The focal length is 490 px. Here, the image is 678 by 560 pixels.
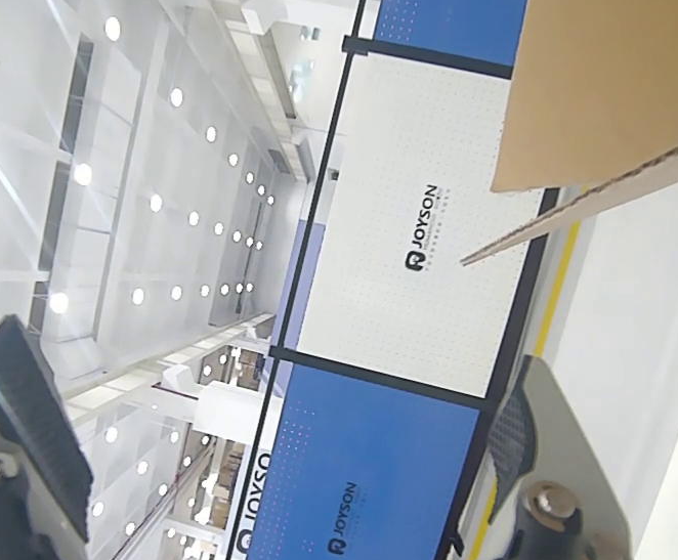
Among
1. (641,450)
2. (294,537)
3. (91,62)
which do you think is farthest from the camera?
(91,62)

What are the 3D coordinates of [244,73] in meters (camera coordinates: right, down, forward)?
(-2.386, -5.212, 12.649)

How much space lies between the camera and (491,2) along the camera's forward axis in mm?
2351

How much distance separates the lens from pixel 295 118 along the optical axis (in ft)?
42.501

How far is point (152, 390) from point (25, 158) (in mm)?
5171

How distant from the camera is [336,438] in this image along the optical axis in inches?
92.32

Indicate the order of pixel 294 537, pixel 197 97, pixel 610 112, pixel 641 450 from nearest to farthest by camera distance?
1. pixel 610 112
2. pixel 641 450
3. pixel 294 537
4. pixel 197 97

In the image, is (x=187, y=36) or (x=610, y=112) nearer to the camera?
(x=610, y=112)

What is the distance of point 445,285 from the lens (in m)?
2.358

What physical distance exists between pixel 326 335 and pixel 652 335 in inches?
50.46

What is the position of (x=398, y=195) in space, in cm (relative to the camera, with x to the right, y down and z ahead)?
(27.0, -38.5, 235.9)

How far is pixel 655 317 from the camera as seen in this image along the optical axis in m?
1.531

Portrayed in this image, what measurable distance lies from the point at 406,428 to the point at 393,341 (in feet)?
1.391

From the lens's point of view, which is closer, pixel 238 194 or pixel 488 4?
pixel 488 4

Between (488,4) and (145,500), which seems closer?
(488,4)

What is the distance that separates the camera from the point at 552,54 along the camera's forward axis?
33.6 cm

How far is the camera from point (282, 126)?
1277.0cm

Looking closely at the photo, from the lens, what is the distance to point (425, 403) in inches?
92.47

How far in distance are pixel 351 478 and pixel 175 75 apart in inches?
430.57

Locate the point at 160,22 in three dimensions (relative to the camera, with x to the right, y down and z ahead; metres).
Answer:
(-3.645, -5.303, 10.067)

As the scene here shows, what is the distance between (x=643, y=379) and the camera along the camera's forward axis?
1492 mm

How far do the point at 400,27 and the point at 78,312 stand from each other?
9408 millimetres

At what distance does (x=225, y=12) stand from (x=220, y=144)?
9.562 ft
